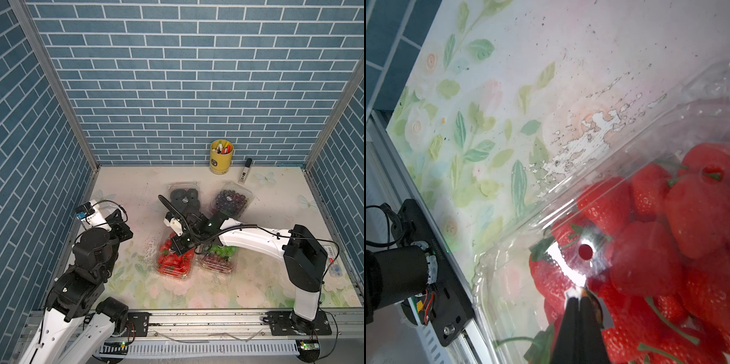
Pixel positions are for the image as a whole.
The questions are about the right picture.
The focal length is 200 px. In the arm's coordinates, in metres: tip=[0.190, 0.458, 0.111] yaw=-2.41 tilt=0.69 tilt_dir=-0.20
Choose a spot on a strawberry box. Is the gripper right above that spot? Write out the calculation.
Strawberry box: pixel (690, 220)
Where the gripper would land: (602, 279)
Offset right in the image ≈ 0.049 m
Offset up in the image ≈ 0.037 m
Image right, in the arm's axes = (cos(yaw), sin(yaw)) = (cos(-2.41), sin(-2.41)) = (-0.744, -0.668)
Image up, in the arm's axes = (-sin(yaw), cos(yaw)) = (0.668, -0.744)
Move = offset right × image right + offset up × image up = 0.049 × (-0.744, -0.668) + 0.037 × (0.668, -0.744) = (-0.012, -0.060) m
Goal = tip + move = (0.190, 0.458) + (-0.012, -0.060) = (0.178, 0.398) m
Length of the move = √((-0.012)² + (-0.060)²) = 0.061 m
Lined up (within 0.02 m)? 0.061 ≥ 0.02, so no
